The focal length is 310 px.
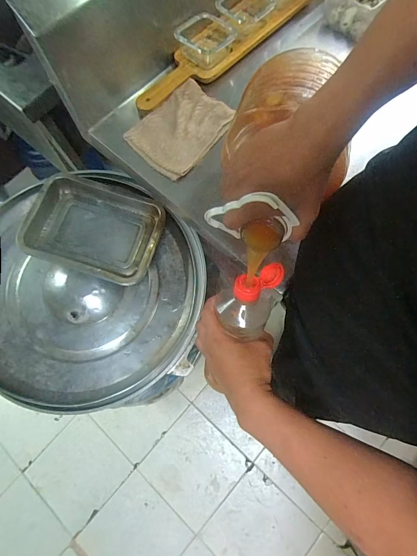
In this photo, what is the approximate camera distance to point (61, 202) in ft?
2.163

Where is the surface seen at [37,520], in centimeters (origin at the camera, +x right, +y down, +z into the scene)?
(-57.9, 81.8, 105.7)

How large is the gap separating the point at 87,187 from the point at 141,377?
15.80 inches

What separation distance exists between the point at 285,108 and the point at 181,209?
23.4 centimetres

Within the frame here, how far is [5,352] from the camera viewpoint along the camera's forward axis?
0.600 meters

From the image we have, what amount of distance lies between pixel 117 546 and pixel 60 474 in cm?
29.9

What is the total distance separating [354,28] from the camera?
59.2cm

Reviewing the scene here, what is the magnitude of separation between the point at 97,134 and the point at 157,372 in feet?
1.470

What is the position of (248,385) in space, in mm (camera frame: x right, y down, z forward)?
(46, 124, 360)

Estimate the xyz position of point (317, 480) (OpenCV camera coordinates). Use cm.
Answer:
(10.1, 18.9, 29.2)

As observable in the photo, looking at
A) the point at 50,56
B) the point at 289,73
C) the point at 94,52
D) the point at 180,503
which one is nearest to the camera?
the point at 289,73

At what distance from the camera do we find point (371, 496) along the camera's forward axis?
0.848ft

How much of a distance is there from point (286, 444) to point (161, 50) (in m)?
0.695

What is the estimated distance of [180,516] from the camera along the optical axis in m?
1.035

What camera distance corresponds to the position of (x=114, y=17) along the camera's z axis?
1.641 ft

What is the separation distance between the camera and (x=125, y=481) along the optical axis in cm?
107.3

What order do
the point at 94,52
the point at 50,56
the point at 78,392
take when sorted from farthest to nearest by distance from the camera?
the point at 78,392 > the point at 94,52 > the point at 50,56

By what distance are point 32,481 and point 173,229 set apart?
1.064 metres

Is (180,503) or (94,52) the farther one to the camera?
(180,503)

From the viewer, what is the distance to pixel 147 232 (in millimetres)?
641

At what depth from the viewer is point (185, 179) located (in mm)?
530

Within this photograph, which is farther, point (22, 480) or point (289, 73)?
point (22, 480)

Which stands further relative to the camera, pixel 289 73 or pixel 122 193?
pixel 122 193
